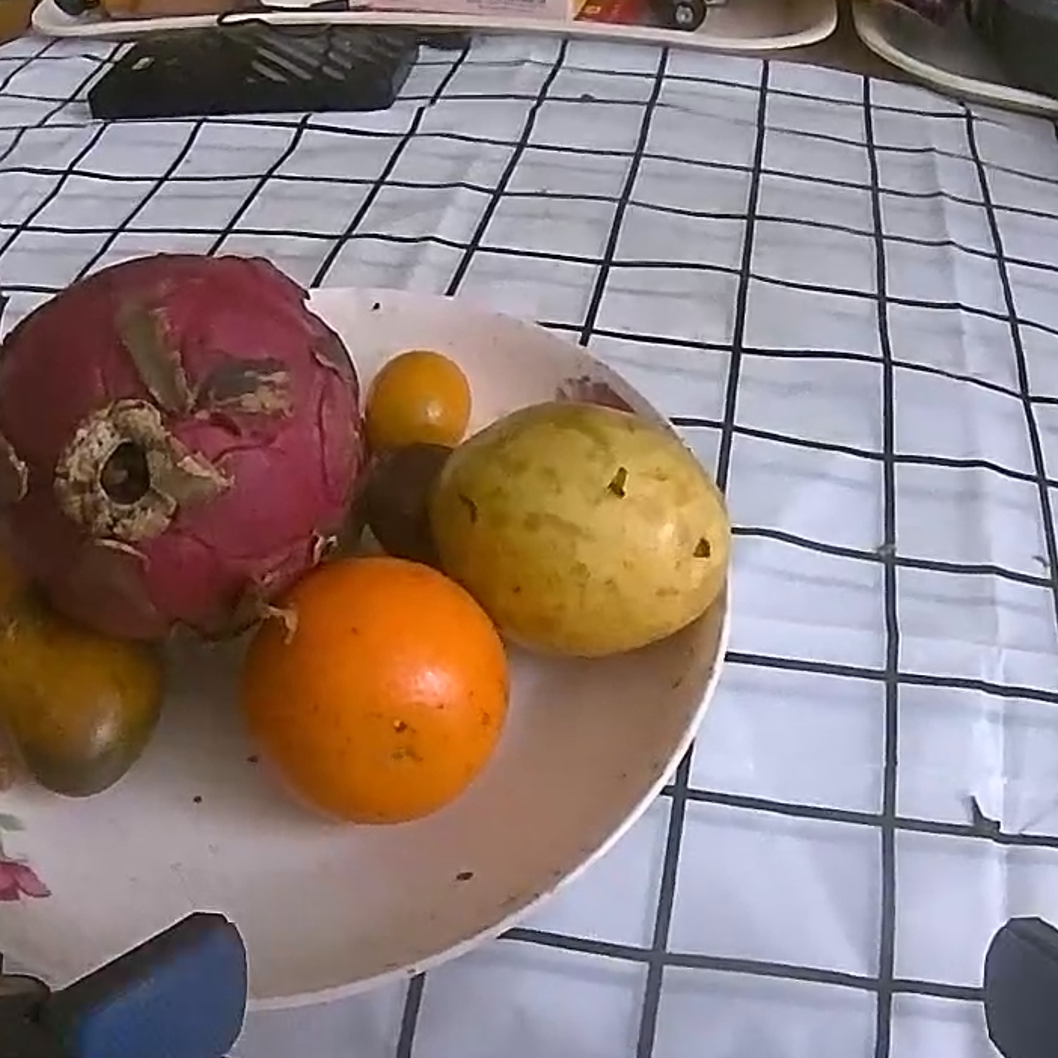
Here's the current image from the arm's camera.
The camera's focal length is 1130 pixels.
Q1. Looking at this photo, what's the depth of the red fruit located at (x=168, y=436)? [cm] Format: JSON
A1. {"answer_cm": 17.4}

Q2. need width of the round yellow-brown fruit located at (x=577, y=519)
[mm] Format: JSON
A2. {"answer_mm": 51}

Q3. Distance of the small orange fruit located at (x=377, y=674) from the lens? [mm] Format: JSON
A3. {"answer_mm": 201}

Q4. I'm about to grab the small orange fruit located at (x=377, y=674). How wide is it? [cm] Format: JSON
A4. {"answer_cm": 4.9}

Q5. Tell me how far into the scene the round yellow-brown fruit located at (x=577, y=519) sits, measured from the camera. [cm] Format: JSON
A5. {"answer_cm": 21.2}

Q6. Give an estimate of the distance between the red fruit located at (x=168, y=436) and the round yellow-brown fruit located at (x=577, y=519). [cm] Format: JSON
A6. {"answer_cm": 7.7}

